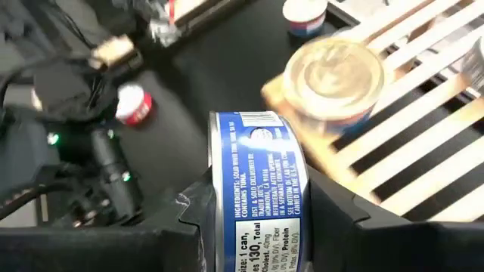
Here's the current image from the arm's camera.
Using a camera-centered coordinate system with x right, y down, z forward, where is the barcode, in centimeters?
(0.5, -0.7, 10.3)
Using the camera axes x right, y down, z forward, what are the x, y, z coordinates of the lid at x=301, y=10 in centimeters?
(11.9, -24.8, 48.9)
